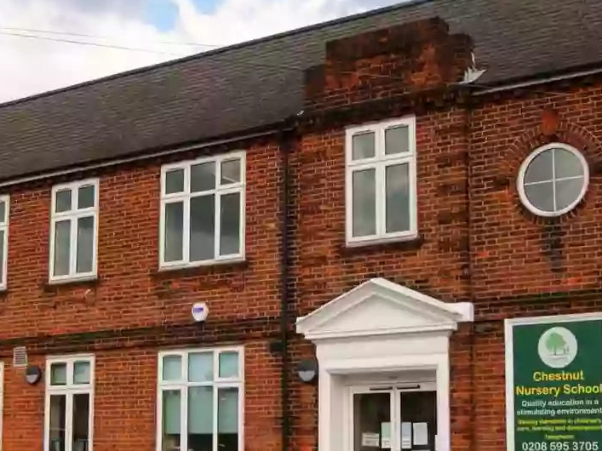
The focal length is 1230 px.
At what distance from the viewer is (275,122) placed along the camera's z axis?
57.5ft

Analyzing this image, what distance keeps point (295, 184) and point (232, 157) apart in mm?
1291

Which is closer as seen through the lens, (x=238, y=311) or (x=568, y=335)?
(x=568, y=335)

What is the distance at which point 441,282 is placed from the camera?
15.5 metres

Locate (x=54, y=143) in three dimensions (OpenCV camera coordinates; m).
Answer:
(-4.34, -1.45, 21.56)

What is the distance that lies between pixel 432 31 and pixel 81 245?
23.1 feet

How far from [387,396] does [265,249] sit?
2782 millimetres

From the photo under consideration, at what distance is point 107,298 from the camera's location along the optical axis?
62.9 ft

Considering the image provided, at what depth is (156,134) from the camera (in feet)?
63.9

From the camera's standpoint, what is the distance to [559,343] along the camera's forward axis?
14.6 metres

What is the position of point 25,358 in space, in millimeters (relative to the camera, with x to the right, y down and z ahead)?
(-4541, 2193, 20070)

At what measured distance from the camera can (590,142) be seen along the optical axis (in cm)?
1477

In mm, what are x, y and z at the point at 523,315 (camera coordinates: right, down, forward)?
(2657, 1077, 14855)

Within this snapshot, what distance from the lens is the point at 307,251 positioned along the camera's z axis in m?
16.9

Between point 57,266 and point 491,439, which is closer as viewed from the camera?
point 491,439

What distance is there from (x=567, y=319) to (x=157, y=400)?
6625mm

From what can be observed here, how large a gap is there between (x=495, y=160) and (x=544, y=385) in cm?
287

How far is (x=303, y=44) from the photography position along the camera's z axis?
20.4 m

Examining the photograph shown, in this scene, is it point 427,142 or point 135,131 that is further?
point 135,131

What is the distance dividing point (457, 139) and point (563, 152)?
4.57ft

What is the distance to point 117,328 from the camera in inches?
747
